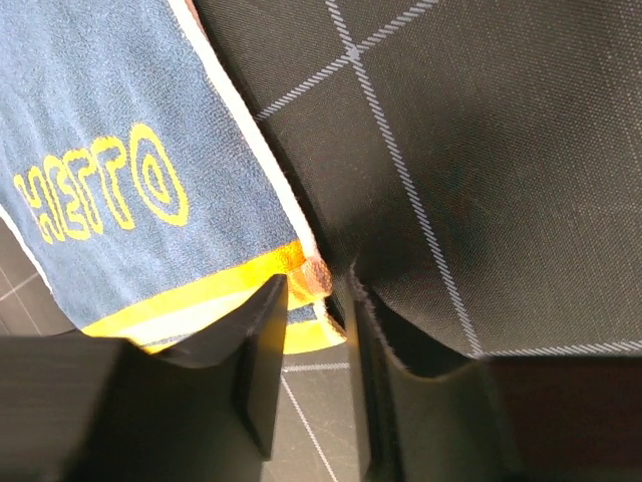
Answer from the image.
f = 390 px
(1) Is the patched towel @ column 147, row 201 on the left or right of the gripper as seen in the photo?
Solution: left
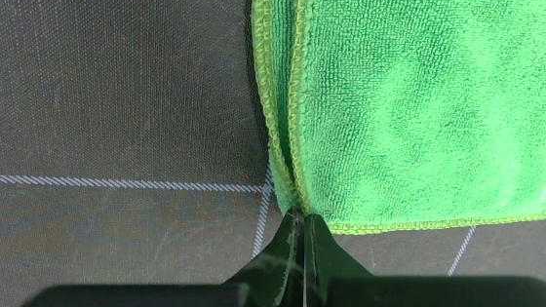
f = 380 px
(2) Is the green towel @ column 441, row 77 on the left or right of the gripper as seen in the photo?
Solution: right
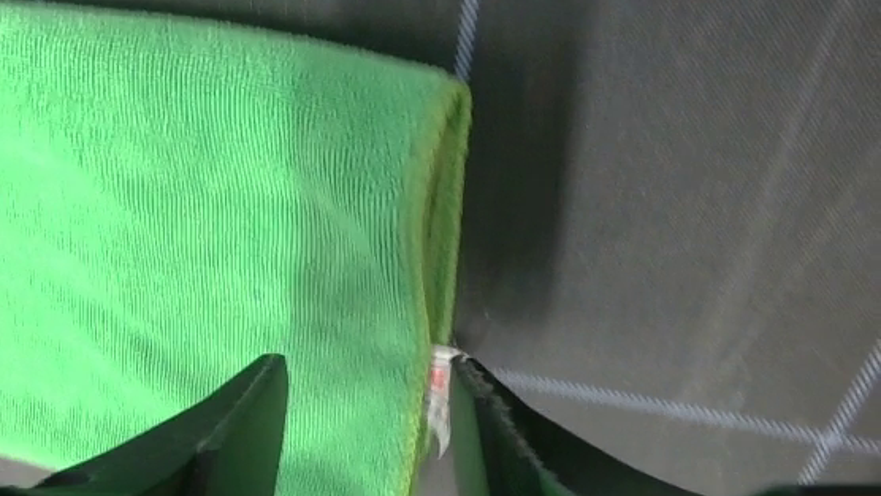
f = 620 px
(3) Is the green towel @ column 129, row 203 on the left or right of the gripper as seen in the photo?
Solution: left
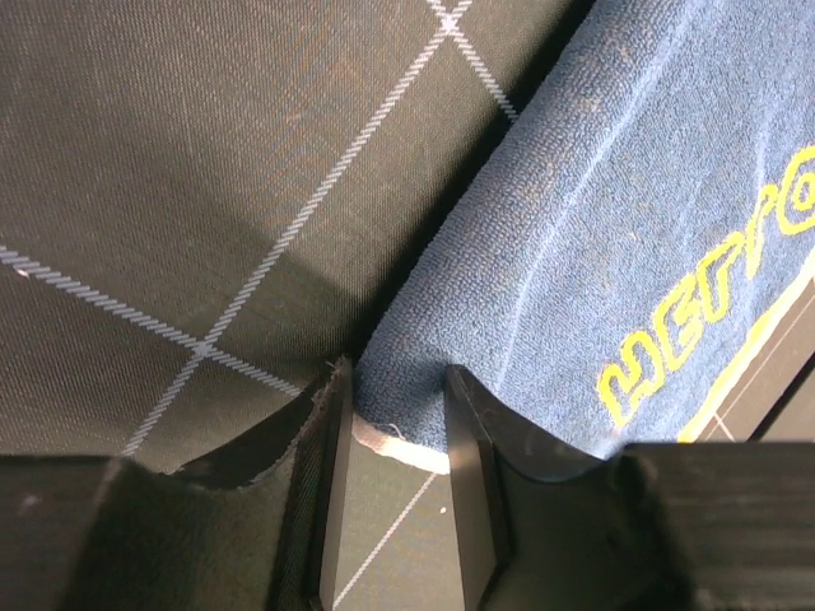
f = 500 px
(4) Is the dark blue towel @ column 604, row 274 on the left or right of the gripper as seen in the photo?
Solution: right
